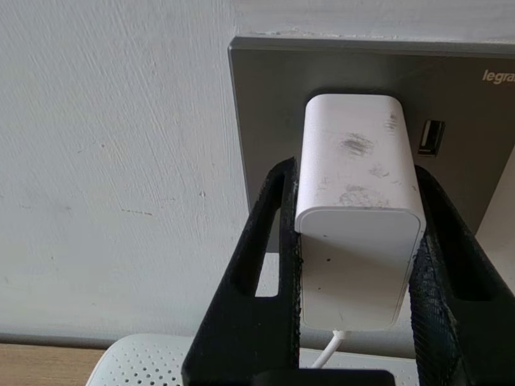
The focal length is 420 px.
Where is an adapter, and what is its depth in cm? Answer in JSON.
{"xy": [354, 173], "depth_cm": 9.8}
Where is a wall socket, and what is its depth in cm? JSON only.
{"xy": [478, 116], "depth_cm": 12.0}
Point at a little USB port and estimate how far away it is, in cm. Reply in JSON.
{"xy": [432, 138], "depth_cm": 12.6}
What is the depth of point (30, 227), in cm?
18.1
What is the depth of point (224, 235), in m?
0.18
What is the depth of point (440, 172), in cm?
13.5
